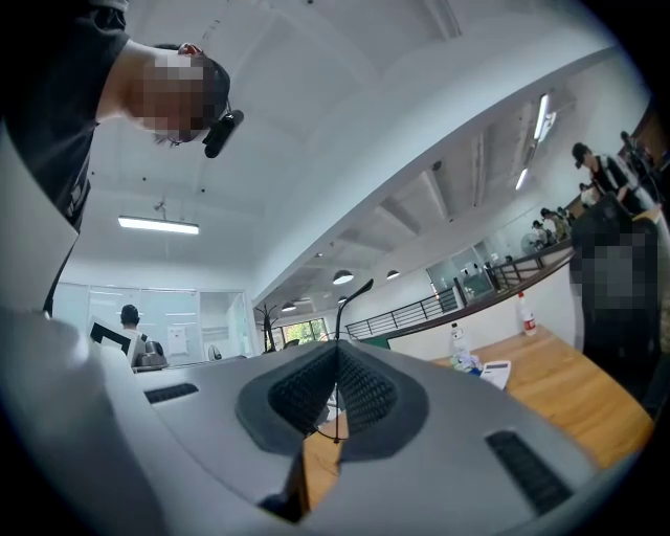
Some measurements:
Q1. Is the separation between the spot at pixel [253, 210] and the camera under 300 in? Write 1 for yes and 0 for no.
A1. 1

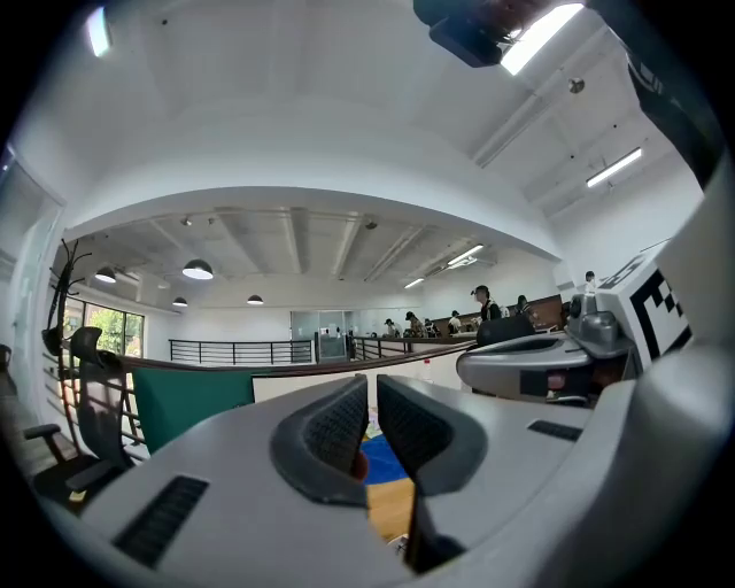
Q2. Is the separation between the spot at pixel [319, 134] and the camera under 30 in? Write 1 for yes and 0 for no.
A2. 0

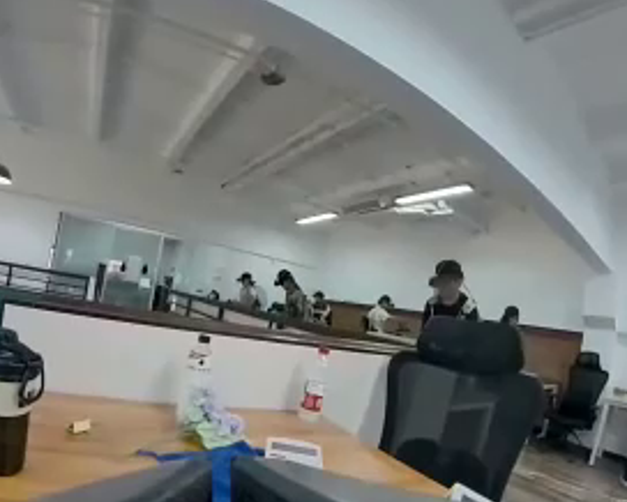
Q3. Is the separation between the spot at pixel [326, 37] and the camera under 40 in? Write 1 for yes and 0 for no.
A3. 0

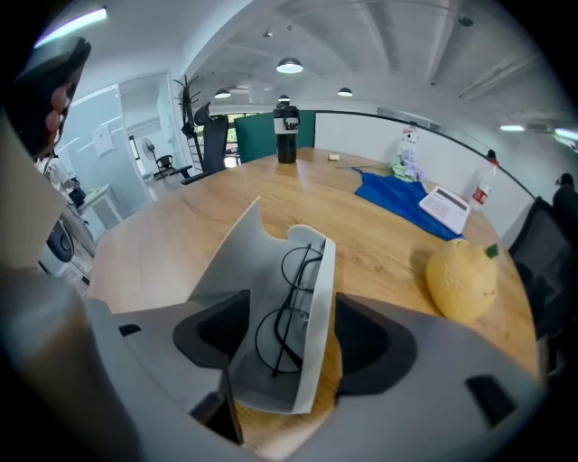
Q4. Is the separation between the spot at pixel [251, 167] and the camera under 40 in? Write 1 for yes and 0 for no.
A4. 1

